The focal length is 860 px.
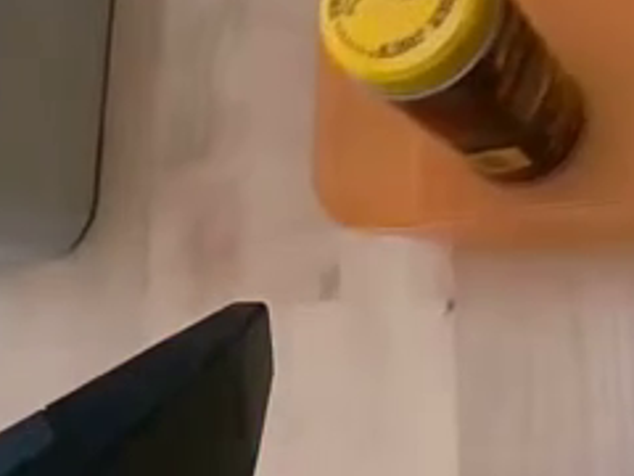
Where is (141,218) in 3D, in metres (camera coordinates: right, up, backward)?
(-0.076, 0.009, -0.392)

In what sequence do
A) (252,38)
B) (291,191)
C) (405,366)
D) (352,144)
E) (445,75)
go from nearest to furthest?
(445,75) < (352,144) < (405,366) < (291,191) < (252,38)

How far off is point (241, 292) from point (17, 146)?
4.28 inches

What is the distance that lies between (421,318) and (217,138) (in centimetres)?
12.7

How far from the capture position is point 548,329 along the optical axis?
290mm

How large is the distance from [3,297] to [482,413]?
242 mm

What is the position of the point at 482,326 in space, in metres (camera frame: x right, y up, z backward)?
(0.059, -0.031, -0.303)

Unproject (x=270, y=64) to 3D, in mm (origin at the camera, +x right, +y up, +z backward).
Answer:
(-19, 75, -374)

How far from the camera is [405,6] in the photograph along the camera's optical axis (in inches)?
8.46

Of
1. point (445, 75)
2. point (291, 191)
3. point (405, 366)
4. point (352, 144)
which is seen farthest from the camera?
point (291, 191)

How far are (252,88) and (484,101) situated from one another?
0.535 feet

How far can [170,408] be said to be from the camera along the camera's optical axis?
0.080 metres

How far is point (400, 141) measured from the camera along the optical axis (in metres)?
0.319

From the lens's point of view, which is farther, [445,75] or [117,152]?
[117,152]

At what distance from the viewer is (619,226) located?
0.283 metres

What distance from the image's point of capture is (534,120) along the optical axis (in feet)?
0.856

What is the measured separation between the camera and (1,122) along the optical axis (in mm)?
356

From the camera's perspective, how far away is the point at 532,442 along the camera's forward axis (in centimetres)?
28.5

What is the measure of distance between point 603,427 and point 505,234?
0.240ft

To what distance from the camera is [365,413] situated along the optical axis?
1.044 ft

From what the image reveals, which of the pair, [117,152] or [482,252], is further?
[117,152]

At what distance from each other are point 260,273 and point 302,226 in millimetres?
26
